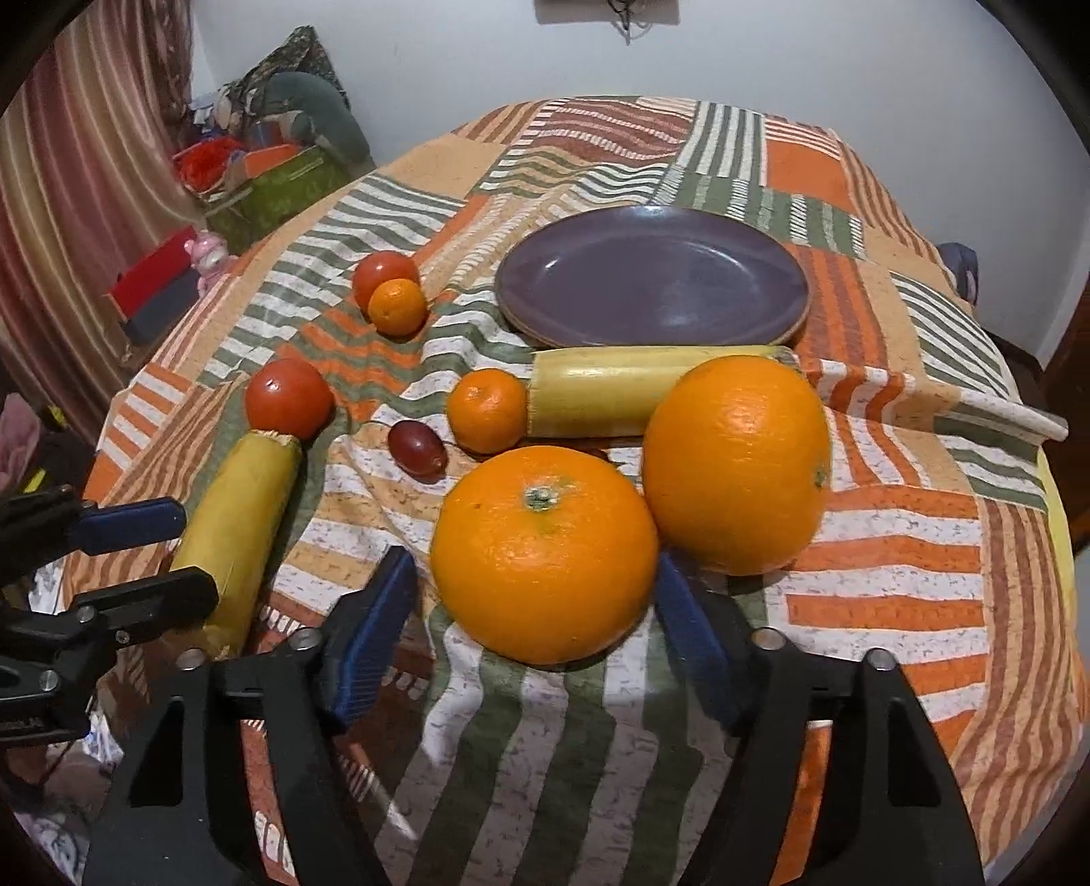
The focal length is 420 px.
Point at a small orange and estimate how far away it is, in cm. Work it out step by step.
Pixel: (486, 404)
Opposite edges: (447, 412), (526, 410)
Apparent span = sqrt((526 - 447)^2 + (412 - 410)^2) = 79 px
Real span: about 3.2 cm
Distance = focal length * real span / apparent span = 420 * 3.2 / 79 = 17.0 cm
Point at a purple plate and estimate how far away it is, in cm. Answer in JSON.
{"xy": [622, 275], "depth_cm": 24.7}
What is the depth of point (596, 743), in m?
0.080
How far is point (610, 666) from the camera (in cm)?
10.7
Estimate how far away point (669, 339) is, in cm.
20.5
